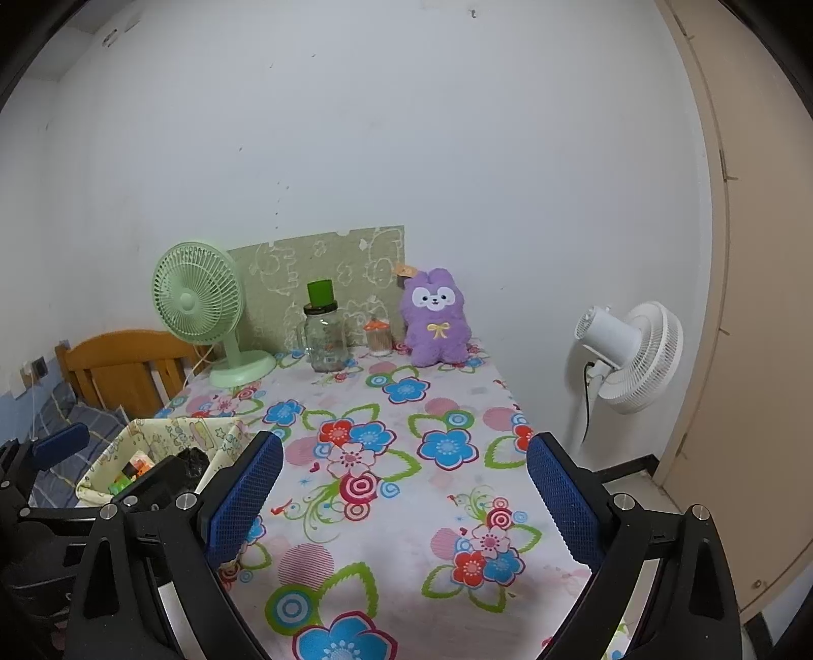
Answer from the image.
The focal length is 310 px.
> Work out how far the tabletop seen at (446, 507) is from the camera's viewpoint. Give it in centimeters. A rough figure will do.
30cm
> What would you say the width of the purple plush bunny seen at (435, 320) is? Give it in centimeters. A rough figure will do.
12cm
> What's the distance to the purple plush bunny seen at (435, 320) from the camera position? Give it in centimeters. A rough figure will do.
62cm
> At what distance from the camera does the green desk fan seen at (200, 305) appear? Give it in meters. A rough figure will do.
0.49m
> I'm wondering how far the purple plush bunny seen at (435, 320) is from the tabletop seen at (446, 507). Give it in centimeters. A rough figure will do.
39cm
